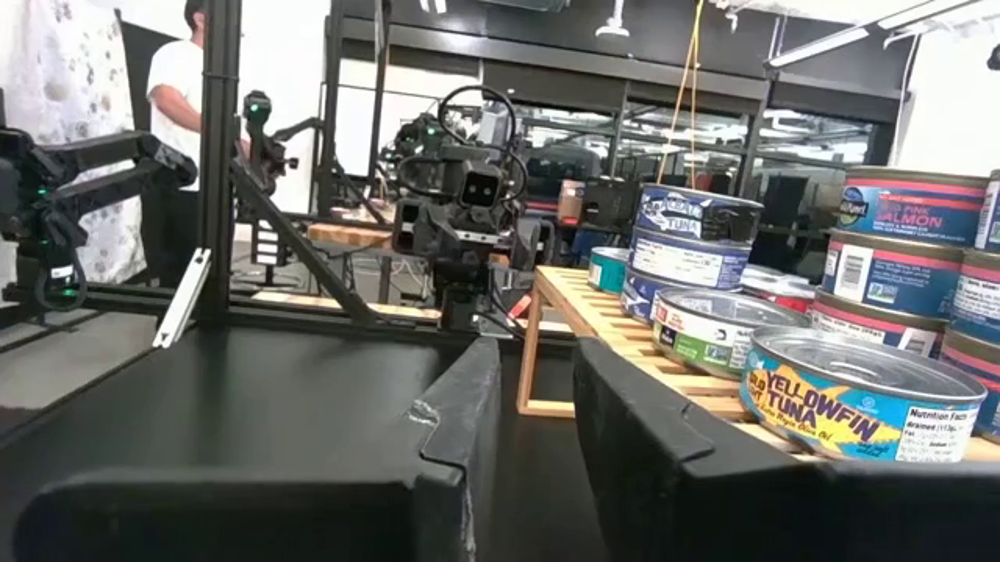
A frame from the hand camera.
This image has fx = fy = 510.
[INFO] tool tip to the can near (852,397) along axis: 6.9 cm
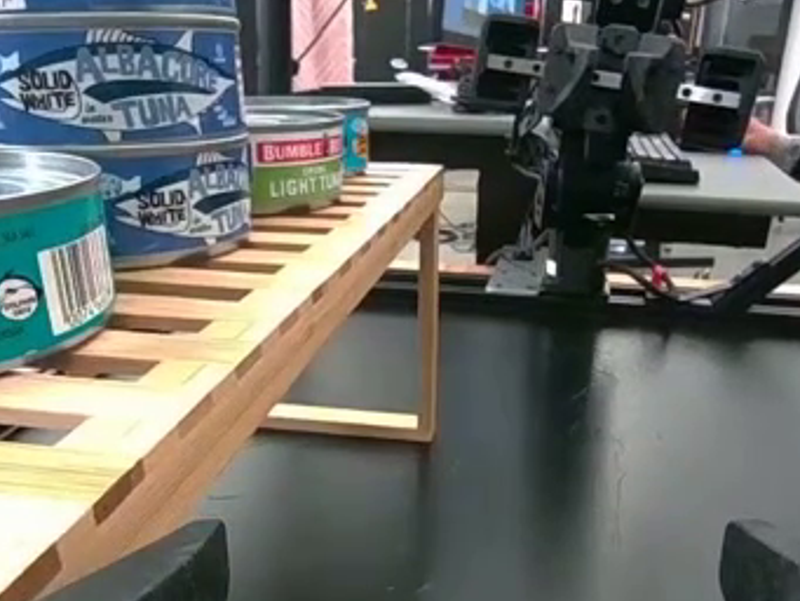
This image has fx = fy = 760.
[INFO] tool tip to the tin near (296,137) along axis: 20.8 cm
